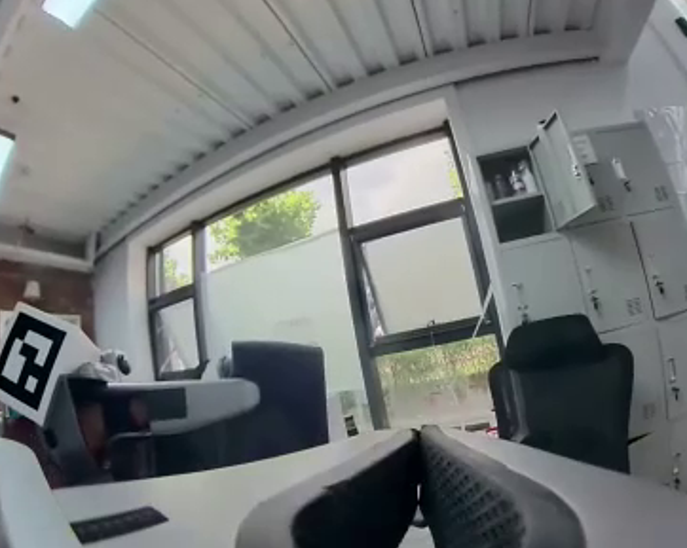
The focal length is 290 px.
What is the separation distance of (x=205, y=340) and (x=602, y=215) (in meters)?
3.303

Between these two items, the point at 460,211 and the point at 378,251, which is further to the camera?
the point at 378,251

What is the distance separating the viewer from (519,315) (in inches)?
39.80

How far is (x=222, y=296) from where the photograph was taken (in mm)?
2840

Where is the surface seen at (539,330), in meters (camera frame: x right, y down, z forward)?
(0.723, 0.213, 0.895)

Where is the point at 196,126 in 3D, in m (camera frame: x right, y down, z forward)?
(-1.281, -1.230, 2.289)

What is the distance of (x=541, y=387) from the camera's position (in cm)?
84.4

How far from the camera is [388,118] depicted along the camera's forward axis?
6.585 ft

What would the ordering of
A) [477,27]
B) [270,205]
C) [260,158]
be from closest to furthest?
[477,27] < [260,158] < [270,205]

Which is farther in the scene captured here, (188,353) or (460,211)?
(188,353)

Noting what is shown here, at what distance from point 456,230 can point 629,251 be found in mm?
1220

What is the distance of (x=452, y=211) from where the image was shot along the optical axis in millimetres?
1937

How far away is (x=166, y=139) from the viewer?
2358 mm

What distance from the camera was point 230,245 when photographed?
290.2cm

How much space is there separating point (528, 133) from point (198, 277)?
10.529 ft

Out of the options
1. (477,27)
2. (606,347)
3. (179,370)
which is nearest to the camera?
(606,347)

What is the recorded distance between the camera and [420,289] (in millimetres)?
2053

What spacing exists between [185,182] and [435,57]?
8.074ft

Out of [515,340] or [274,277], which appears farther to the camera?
[274,277]

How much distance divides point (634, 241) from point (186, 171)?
3462 millimetres

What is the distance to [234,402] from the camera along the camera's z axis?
191 mm

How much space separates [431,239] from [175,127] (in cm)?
232.1

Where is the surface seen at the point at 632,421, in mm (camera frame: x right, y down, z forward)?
(1160, 626, 720)
